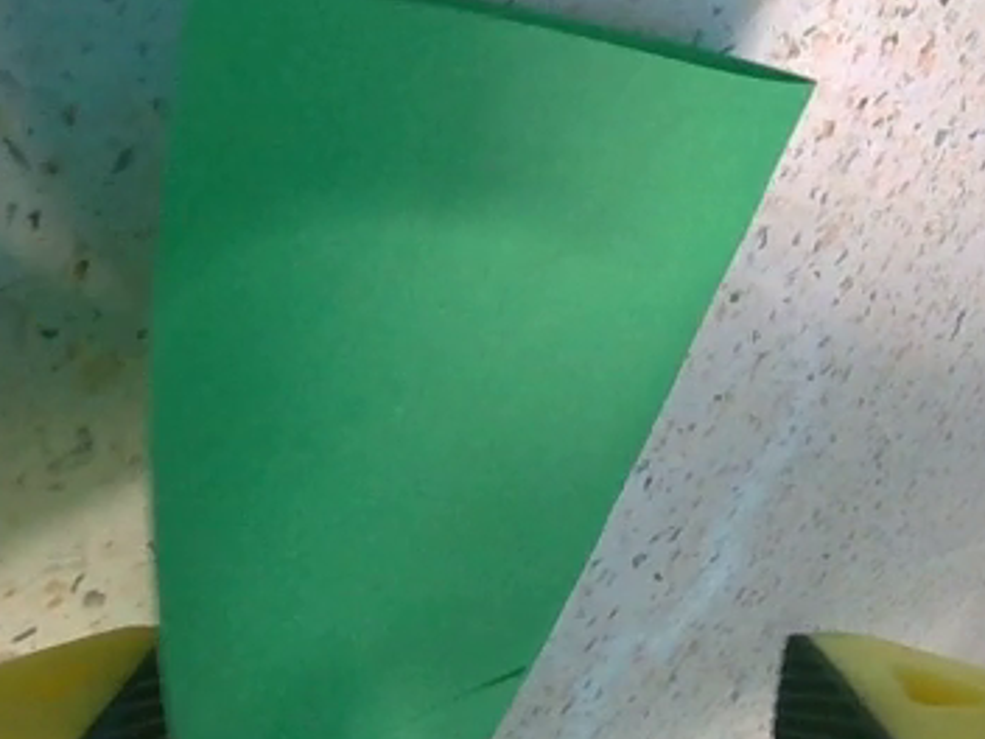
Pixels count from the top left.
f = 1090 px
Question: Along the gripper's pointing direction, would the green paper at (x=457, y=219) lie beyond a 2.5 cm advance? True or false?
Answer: true

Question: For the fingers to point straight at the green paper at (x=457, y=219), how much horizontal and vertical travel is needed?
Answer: 0.4 cm to the left, then 2.7 cm up

